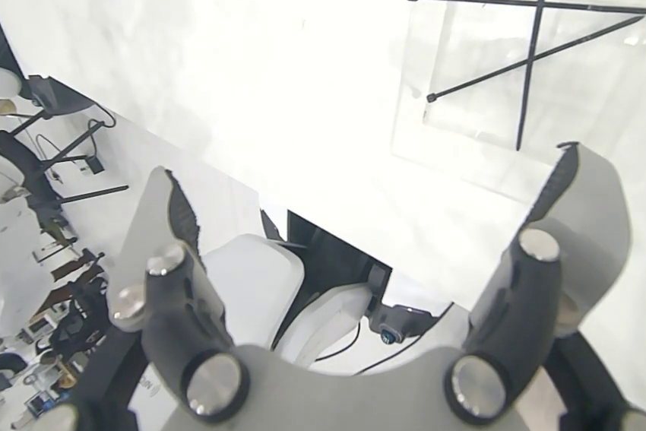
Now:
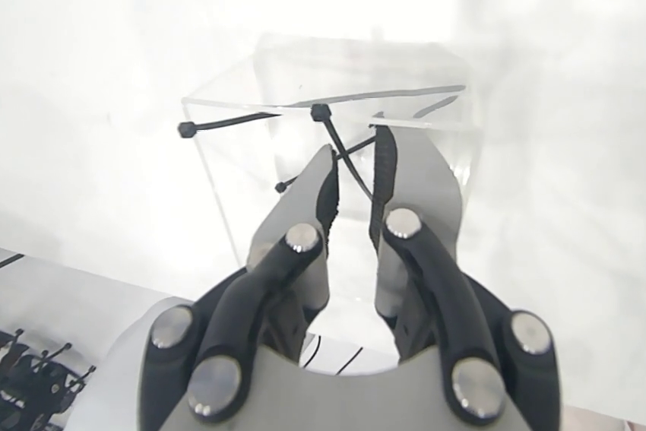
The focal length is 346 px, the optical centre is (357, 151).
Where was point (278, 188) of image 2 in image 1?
[429, 98]
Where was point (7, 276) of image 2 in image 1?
[108, 203]
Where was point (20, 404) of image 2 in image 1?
[84, 315]
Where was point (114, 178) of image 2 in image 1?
[283, 79]
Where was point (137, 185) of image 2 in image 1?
[299, 87]
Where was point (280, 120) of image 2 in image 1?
[457, 33]
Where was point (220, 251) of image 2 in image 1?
[345, 165]
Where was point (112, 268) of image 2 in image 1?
[240, 170]
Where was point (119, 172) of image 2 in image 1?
[289, 74]
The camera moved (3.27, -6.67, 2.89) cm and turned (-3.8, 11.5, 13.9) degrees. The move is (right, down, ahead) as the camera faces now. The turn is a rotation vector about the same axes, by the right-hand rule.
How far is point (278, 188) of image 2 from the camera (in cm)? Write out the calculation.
In image 1: (429, 98)
Lens distortion: small
Corrected for the turn = (429, 98) rotated by (3.8, -11.5, -13.9) degrees = (342, 68)
Disparity in y = 68 − 188 = -120 px
Pixels from centre = 68 − 151 = -83 px
Depth = (focal length × move down − pixels from centre × move ahead) / disparity = (346 × (-6.67) − (-83) × 2.89) / (-120) = (-2307.82 − (-239.87)) / (-120) = -2067.95 / (-120) = 17.2 cm
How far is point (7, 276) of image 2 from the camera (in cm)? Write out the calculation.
In image 1: (108, 203)
Lens distortion: too large to triangulate
Depth ≈ 254.2 cm
